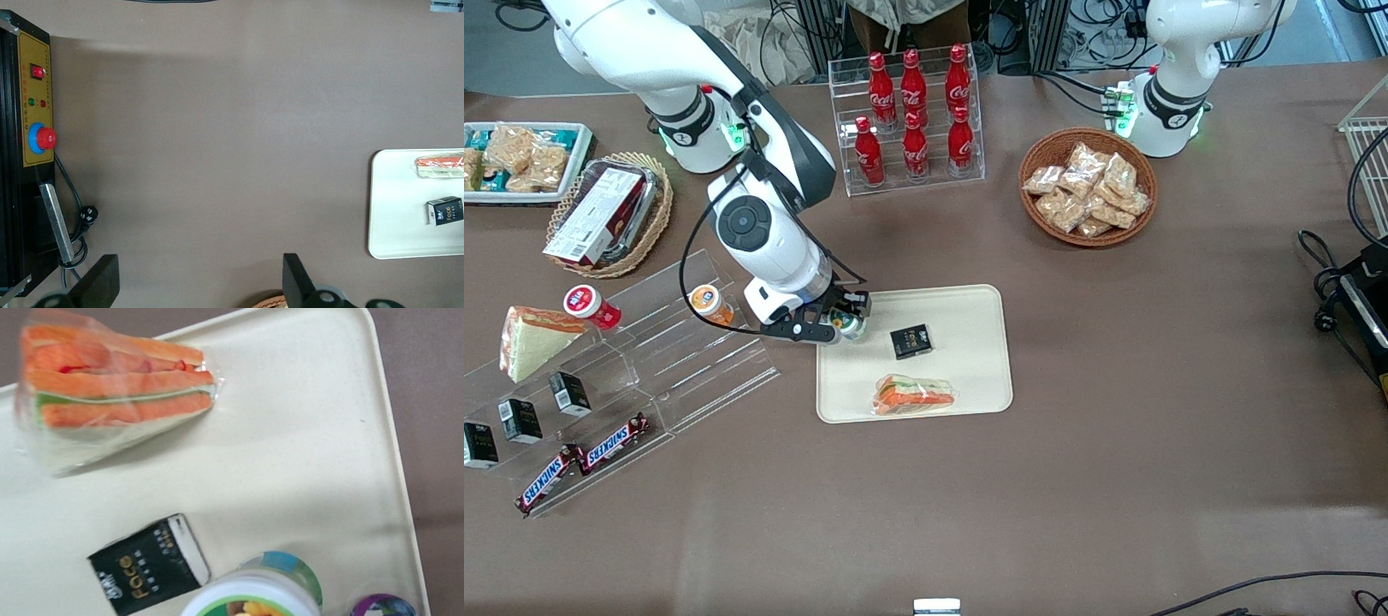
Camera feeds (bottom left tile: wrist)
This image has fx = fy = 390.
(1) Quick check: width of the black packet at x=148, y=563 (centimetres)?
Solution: approximately 5.0 cm
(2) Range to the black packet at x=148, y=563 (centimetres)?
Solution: approximately 26.9 cm
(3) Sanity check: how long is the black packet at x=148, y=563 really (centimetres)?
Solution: approximately 7.4 cm
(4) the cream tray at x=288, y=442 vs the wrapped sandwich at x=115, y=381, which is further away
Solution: the cream tray
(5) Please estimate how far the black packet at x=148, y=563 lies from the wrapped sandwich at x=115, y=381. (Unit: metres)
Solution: approximately 0.123 m
